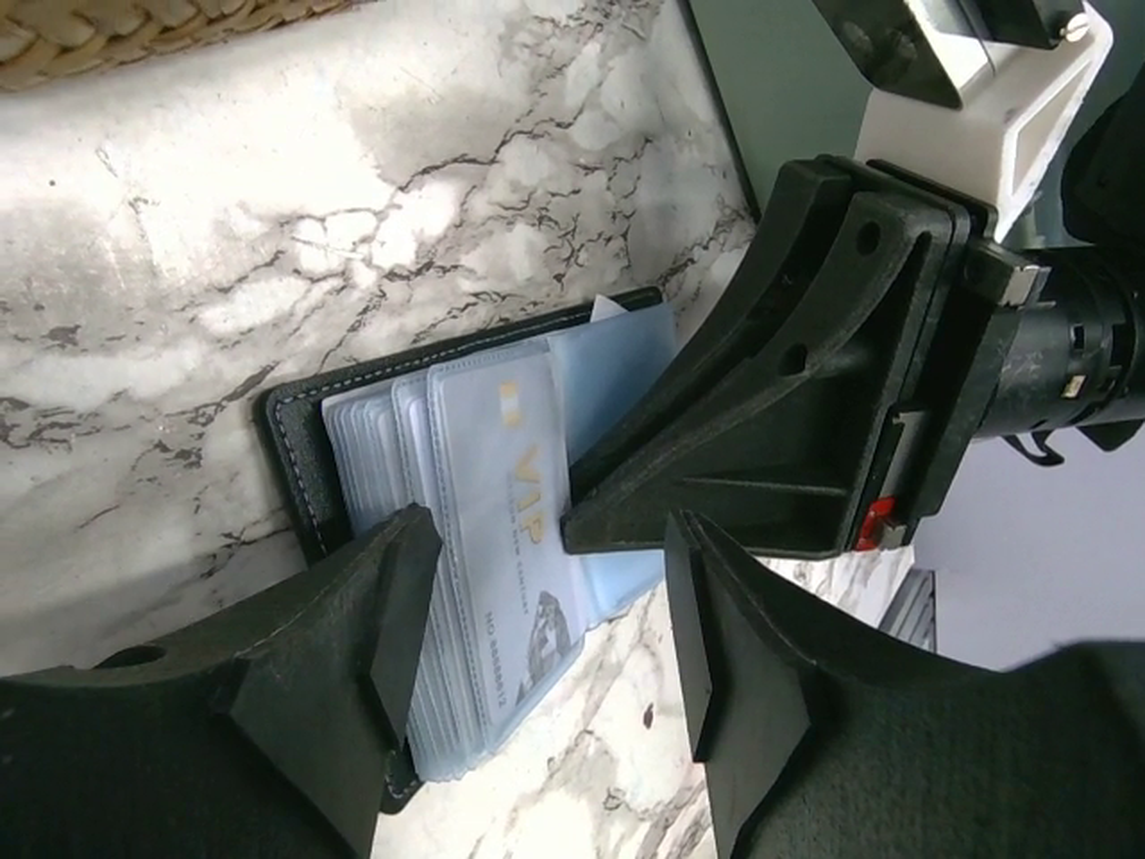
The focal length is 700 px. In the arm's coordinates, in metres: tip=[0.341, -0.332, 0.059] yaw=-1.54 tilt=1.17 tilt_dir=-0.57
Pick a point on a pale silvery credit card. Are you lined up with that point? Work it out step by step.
Pale silvery credit card: pixel (510, 528)
Spot straight below the gripper: (468, 519)
Gap right in the picture ≈ 0.017 m
Gap up in the picture ≈ -0.005 m
Picture right, in the arm's axes = (cos(yaw), sin(yaw)) = (cos(-1.54), sin(-1.54)) = (0.031, -1.000)
Picture up, in the arm's axes = (-sin(yaw), cos(yaw)) = (1.000, 0.031)
Move = gap right × picture right + gap up × picture up = 0.017 × (0.031, -1.000) + (-0.005) × (1.000, 0.031) = (-0.004, -0.017) m
New position = tip + move = (0.341, -0.332) + (-0.004, -0.017) = (0.337, -0.349) m
Distance to move = √((-0.004)² + (-0.017)²) = 0.017 m
Lined up (within 0.02 m)? 0.017 < 0.02, so yes
